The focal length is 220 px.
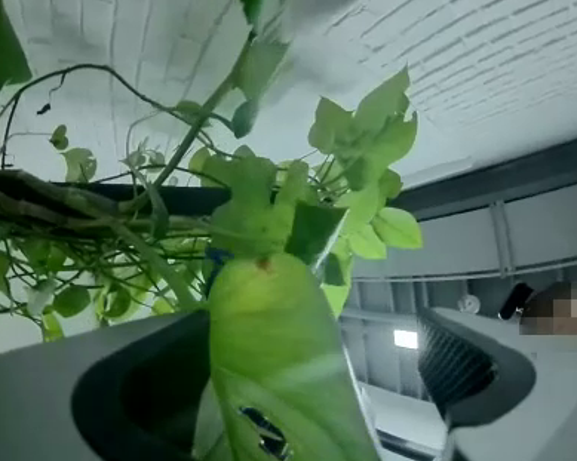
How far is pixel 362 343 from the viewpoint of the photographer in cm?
313.1

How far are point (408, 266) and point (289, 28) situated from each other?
2.332 m

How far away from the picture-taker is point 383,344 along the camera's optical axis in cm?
284.8

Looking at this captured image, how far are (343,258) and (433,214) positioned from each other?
220.3cm

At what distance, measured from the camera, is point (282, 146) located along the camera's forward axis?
91.5 centimetres

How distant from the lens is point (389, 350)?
2.766m

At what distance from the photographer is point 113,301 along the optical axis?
1.055 feet

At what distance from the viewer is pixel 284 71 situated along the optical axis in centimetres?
48.5

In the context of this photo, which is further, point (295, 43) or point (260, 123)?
point (260, 123)

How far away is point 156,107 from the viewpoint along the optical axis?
0.544 m

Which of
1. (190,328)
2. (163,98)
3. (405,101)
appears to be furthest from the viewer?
(163,98)

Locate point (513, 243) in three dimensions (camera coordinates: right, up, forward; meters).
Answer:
(1.825, -0.164, 1.320)

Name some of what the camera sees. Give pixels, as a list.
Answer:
- long glossy green leaf [287, 420]

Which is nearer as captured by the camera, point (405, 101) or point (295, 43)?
point (405, 101)

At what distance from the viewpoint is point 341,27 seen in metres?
0.353

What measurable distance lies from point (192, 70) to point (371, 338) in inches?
139.19

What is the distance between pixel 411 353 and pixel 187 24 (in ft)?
11.349

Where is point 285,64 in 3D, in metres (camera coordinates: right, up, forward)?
(-0.016, 0.403, 0.460)
